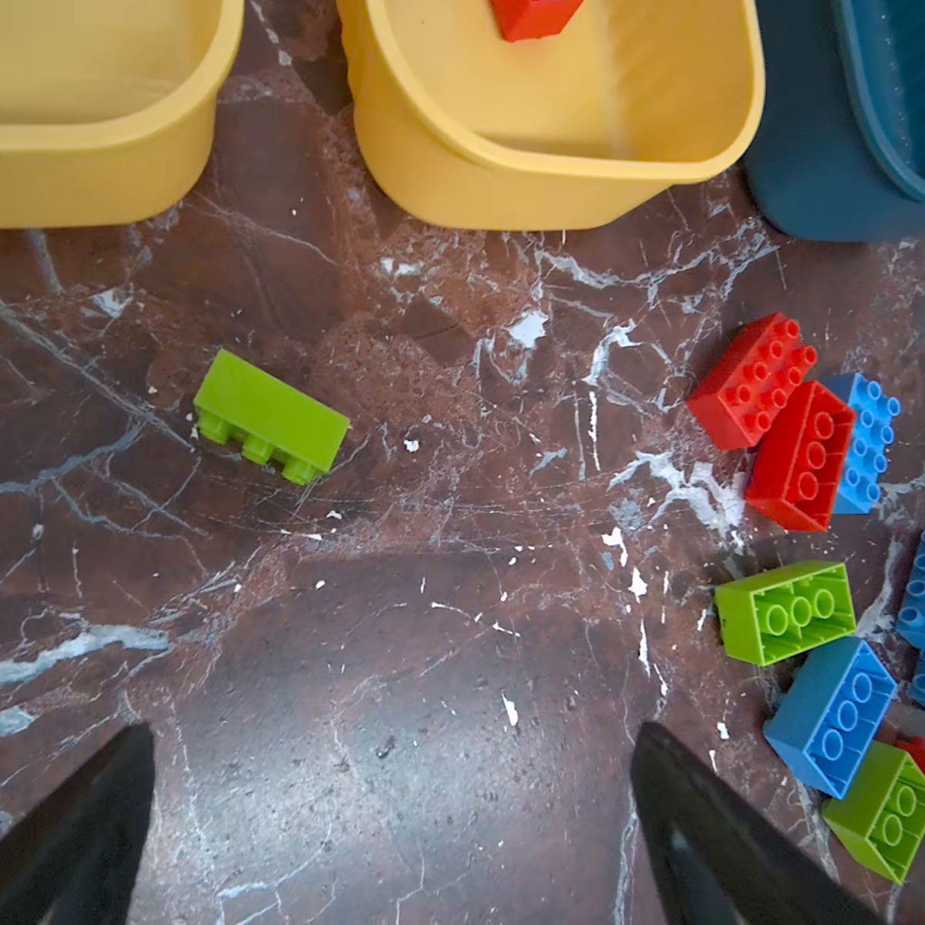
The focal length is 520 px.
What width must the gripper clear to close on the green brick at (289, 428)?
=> About 2.6 centimetres.
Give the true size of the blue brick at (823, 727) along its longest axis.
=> About 7.0 centimetres.
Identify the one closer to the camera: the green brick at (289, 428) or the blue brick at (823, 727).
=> The green brick.
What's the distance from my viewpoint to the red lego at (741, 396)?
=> About 25.2 centimetres.
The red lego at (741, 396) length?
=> About 6.9 centimetres.
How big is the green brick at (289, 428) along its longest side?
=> About 4.8 centimetres.
